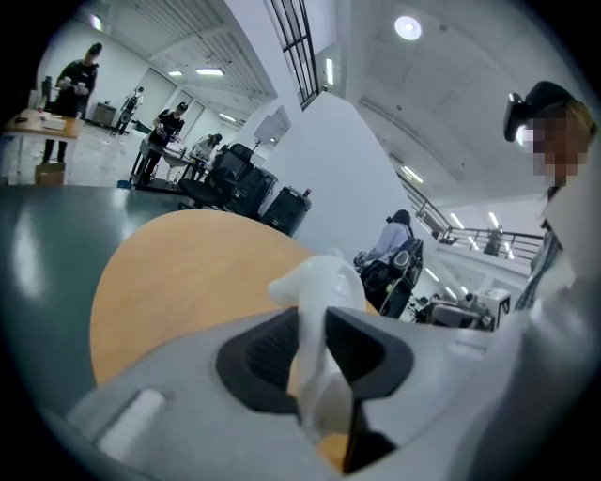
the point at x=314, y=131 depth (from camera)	287 centimeters.
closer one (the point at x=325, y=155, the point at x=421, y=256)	The point at x=421, y=256.
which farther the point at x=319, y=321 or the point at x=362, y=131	The point at x=362, y=131.
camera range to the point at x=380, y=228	310 centimeters.
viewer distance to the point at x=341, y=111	277 centimeters.
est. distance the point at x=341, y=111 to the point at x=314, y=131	96 centimeters.
